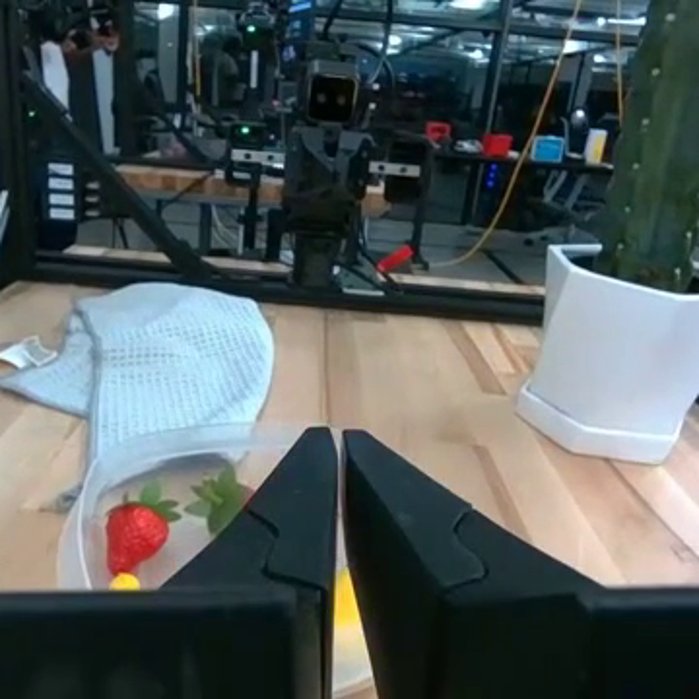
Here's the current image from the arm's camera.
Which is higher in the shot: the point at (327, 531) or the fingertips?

The fingertips

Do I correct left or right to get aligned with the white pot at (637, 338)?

Right

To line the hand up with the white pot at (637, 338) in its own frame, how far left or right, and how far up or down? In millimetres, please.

Right 220 mm, down 88 mm

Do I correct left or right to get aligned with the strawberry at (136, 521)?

Left

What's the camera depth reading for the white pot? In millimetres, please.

419 mm

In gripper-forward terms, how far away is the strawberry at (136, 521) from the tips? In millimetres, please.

168 mm

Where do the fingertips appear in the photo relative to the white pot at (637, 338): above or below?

Below

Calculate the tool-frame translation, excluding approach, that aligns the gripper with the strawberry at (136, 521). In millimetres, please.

Left 88 mm, down 138 mm

